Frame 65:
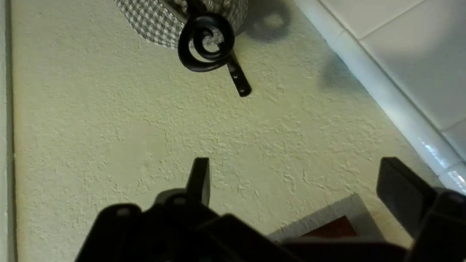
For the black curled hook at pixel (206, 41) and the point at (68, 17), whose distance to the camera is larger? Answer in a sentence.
Between the black curled hook at pixel (206, 41) and the point at (68, 17), the more distant from the lens is the point at (68, 17).
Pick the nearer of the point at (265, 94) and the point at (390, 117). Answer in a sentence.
Between the point at (390, 117) and the point at (265, 94), the nearer to the camera turns out to be the point at (390, 117).
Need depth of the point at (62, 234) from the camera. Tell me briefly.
The scene depth at the point at (62, 234) is 377 mm.
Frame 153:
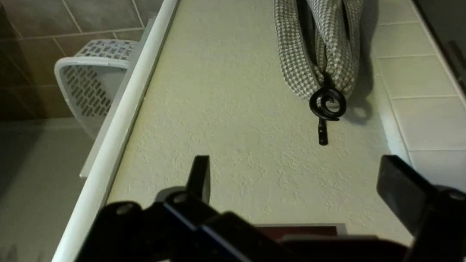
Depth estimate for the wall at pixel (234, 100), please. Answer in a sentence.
The estimated depth of the wall at pixel (234, 100) from the camera is 611 mm.
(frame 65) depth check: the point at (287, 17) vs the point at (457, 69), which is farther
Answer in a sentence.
Measured from the camera, the farther of the point at (287, 17) and the point at (457, 69) is the point at (287, 17).
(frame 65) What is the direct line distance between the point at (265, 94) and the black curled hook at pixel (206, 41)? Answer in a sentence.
The distance separating the point at (265, 94) and the black curled hook at pixel (206, 41) is roughly 91 mm.
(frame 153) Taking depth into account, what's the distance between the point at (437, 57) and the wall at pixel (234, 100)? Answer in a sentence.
distance from the point at (437, 57) to the wall at pixel (234, 100) is roughly 378 mm
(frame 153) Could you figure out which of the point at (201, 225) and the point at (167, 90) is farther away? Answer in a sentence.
Measured from the camera, the farther of the point at (201, 225) and the point at (167, 90) is the point at (167, 90).
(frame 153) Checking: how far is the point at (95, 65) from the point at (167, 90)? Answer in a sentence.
Measured point to point, the point at (95, 65) and the point at (167, 90) are 778 mm apart.
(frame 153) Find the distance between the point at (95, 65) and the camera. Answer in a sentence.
The range from the camera to the point at (95, 65) is 1286 mm.
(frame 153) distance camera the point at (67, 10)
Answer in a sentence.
Measured from the camera, the point at (67, 10) is 1360 mm away.
